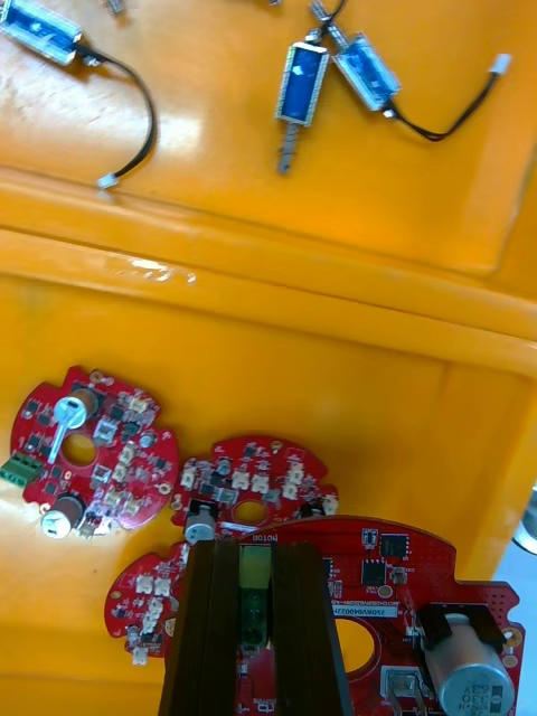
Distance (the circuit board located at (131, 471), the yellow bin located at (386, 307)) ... 16 cm.
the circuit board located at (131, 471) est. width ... 9 cm.
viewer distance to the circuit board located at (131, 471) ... 23 cm.
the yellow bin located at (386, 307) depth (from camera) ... 17 cm.
